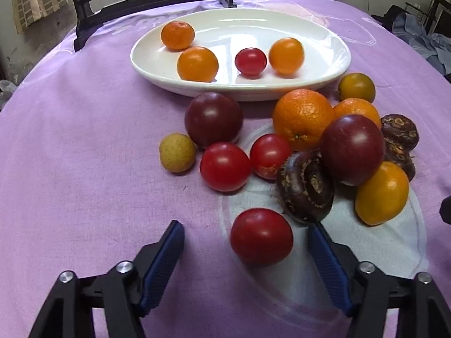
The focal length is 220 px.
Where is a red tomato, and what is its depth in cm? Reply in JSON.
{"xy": [226, 169], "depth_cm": 12.1}
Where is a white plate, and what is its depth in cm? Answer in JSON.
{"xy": [231, 30], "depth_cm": 27.2}
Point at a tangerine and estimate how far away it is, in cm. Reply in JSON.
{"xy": [302, 114], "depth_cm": 13.2}
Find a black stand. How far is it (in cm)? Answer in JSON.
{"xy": [89, 22], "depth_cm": 30.7}
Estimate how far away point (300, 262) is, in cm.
11.2
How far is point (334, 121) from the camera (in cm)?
11.0
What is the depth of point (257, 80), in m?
0.20
